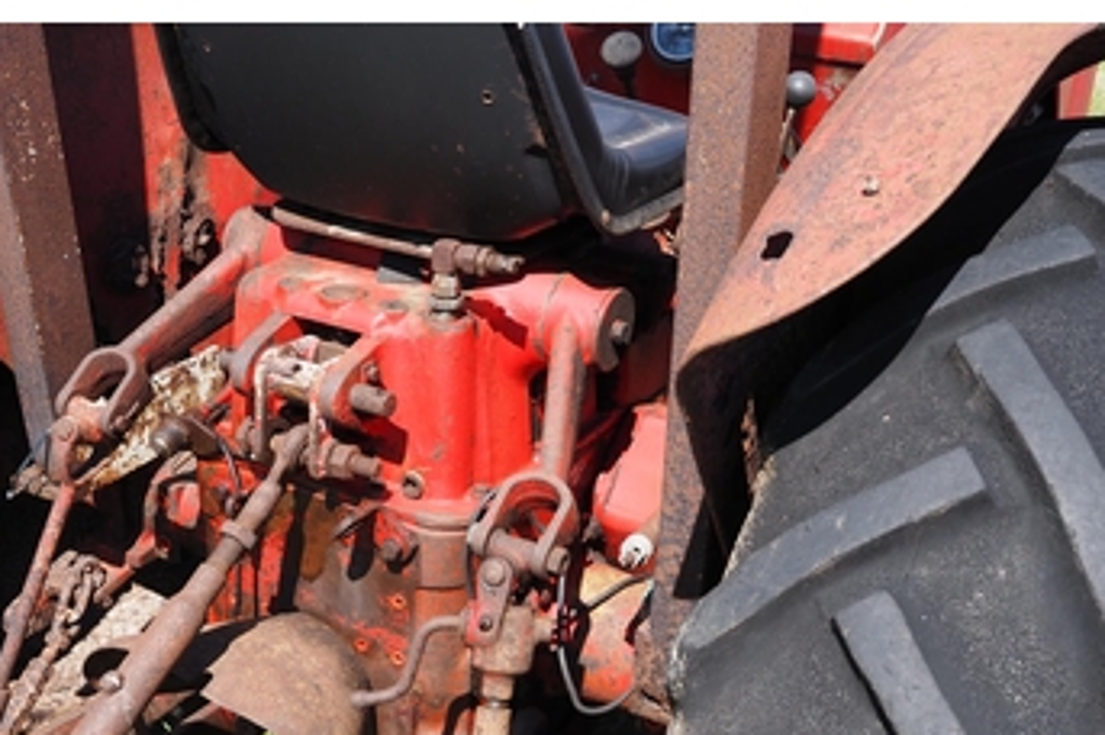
Compute the real length of the tractor seat. A rough figure will do.
=> about 0.4m
Estimate the camera's range to the tractor rear fender at (839, 243). A rough figure will do.
=> about 1.8m
From this vantage point, how far off is the tractor seat? A rough figure will do.
=> about 2.0m
